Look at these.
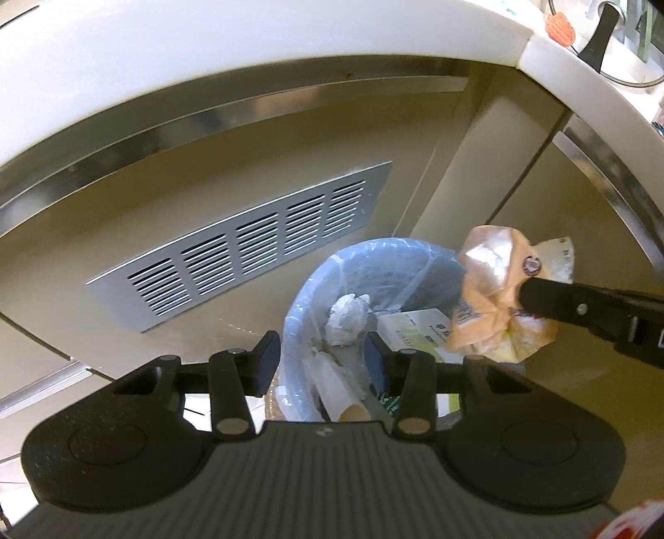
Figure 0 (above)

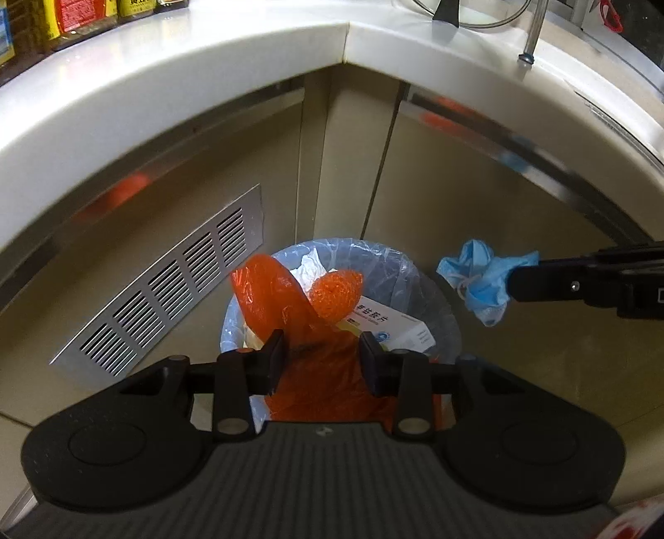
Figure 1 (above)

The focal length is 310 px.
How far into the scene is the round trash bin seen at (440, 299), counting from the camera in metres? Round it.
0.33
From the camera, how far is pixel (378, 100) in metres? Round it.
0.26
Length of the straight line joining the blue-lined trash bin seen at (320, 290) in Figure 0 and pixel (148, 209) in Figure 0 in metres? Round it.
0.18
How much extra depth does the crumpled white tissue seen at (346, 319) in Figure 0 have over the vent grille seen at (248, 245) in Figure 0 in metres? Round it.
0.12
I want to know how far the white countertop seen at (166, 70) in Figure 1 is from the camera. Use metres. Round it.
0.11
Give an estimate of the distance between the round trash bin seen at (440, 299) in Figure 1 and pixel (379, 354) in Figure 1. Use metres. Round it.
0.25
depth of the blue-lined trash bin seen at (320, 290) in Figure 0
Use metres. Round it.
0.28
